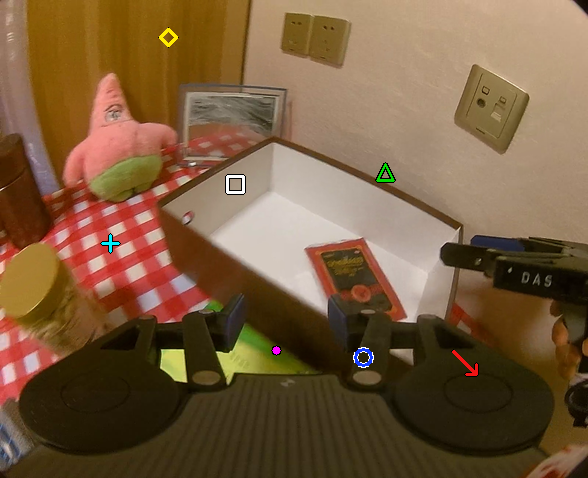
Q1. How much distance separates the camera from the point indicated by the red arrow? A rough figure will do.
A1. ~0.05m

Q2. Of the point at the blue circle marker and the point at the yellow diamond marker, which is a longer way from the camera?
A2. the point at the yellow diamond marker

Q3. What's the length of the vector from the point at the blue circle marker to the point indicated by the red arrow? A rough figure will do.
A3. ~0.03m

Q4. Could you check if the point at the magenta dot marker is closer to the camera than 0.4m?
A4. yes

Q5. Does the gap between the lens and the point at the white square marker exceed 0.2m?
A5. yes

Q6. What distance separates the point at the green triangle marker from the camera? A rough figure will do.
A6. ~0.43m

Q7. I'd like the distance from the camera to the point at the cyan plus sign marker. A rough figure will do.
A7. ~0.39m

